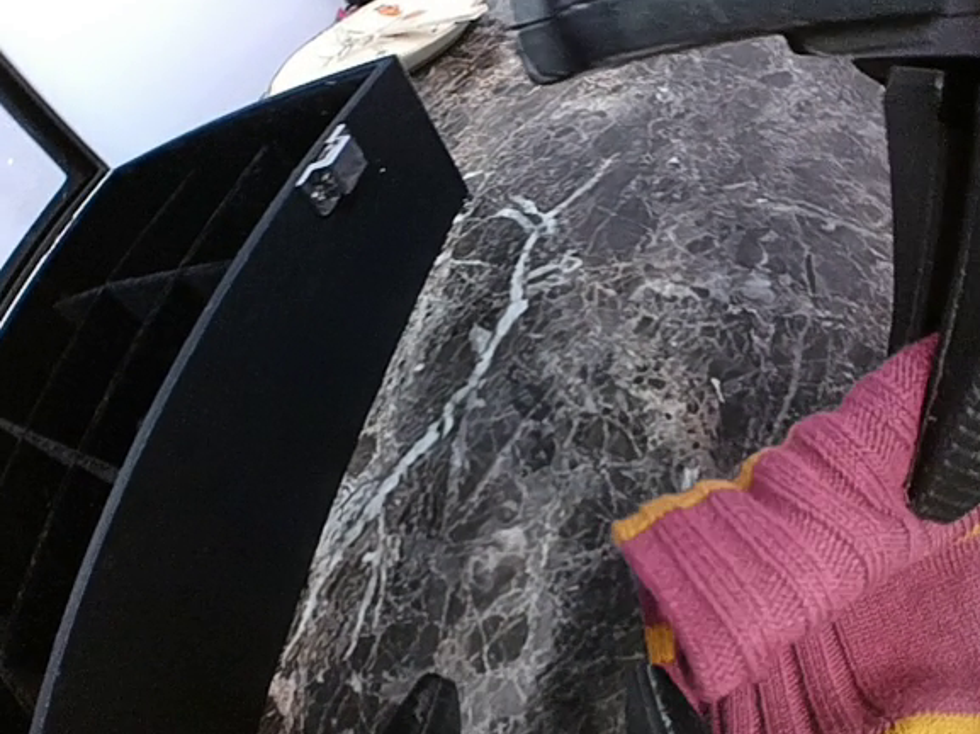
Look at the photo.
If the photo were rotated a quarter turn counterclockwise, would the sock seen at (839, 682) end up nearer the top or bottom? top
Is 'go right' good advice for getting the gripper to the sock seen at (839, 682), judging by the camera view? yes
